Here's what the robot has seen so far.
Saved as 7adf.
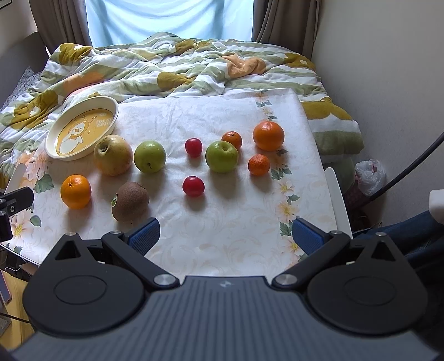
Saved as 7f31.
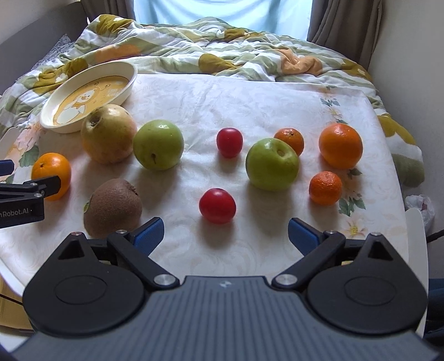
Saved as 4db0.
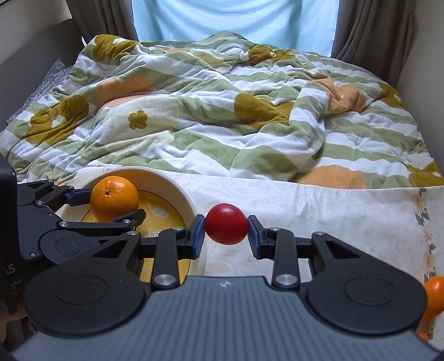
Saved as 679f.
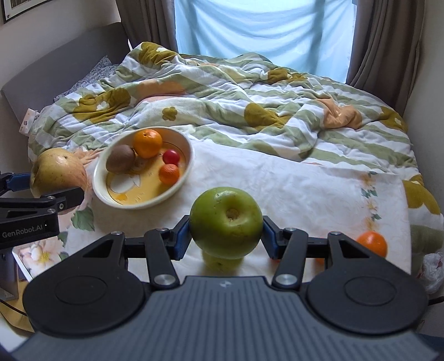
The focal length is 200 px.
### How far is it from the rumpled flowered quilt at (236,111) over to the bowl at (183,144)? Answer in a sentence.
The actual distance between the rumpled flowered quilt at (236,111) and the bowl at (183,144) is close to 0.415 m.

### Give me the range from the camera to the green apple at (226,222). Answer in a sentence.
Measured from the camera, the green apple at (226,222) is 0.112 m away.

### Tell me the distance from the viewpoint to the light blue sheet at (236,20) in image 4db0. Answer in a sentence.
Along the camera's viewing axis, the light blue sheet at (236,20) in image 4db0 is 1.014 m out.

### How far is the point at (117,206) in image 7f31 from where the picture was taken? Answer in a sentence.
The point at (117,206) in image 7f31 is at a depth of 0.150 m.

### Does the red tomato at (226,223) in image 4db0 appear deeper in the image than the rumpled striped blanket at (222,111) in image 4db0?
No.

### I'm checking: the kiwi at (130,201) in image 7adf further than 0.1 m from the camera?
Yes.

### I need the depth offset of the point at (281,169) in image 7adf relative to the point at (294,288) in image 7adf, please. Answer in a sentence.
Behind the point at (294,288) in image 7adf, at a greater camera distance, sits the point at (281,169) in image 7adf, by 0.290 m.

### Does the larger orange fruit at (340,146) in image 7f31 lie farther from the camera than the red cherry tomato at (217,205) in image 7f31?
Yes.

